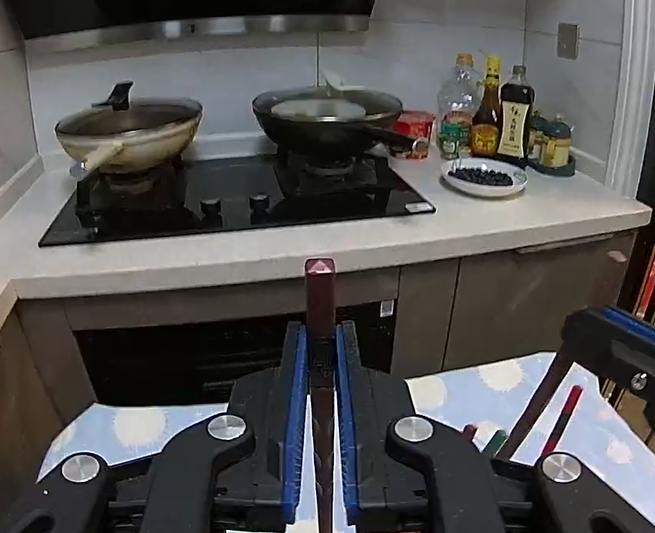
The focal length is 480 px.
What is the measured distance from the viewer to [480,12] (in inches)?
47.09

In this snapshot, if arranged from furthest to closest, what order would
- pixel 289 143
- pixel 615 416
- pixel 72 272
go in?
pixel 289 143 > pixel 72 272 > pixel 615 416

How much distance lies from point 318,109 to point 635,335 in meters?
0.856

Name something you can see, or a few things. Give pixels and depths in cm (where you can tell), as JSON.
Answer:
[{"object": "black hob", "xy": [242, 204], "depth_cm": 92.3}, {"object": "upright dark red chopstick", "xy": [320, 288]}]

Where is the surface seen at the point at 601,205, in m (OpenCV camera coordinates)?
(0.619, -0.120, 0.944)

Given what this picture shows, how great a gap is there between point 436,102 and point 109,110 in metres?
0.898

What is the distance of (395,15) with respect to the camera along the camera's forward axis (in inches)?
45.50

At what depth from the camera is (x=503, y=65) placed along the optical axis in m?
1.291

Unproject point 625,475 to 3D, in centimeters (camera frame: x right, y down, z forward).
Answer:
(33.3, 24.7, 42.7)

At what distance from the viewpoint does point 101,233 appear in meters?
0.799

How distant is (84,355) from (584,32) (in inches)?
53.85

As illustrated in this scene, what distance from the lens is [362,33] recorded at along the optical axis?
3.808 feet

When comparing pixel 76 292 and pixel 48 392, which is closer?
pixel 76 292

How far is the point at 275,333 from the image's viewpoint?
0.839m

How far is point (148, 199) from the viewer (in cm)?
91.6

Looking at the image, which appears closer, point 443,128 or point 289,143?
point 289,143

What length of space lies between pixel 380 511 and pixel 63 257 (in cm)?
80.0

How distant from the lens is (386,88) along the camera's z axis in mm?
1249
